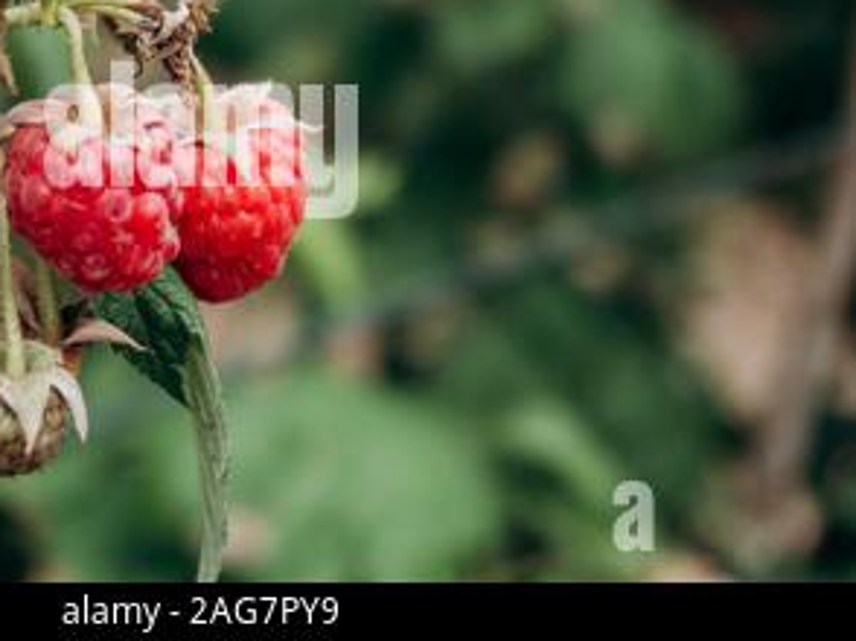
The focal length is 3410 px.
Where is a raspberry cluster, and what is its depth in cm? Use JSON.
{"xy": [158, 190], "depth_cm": 34.6}
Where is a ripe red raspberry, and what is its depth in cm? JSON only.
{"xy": [240, 193], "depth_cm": 36.1}
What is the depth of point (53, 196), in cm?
34.5
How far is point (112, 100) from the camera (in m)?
0.35
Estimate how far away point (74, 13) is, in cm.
34.9
